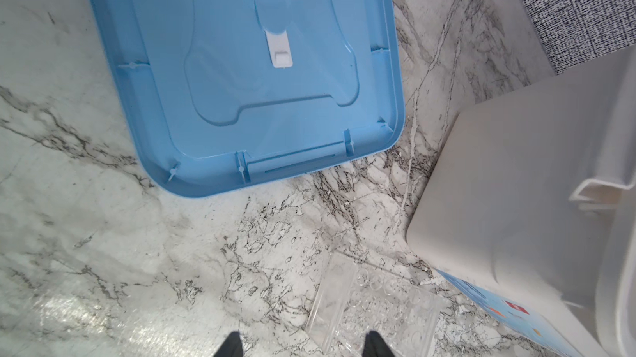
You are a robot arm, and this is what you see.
(1) State whether the blue lid appears to the left or right of the gripper in the photo.
[A] left [B] right
Solution: A
(2) where is the white bin seen at (539, 222) relative to the blue lid seen at (250, 50) in camera left/right, up/down, forward/back terms?
[A] 0.211m to the right, then 0.127m down, then 0.022m back [B] 0.211m to the right, then 0.127m up, then 0.022m back [C] 0.211m to the left, then 0.127m up, then 0.022m back [D] 0.211m to the left, then 0.127m down, then 0.022m back
Solution: A
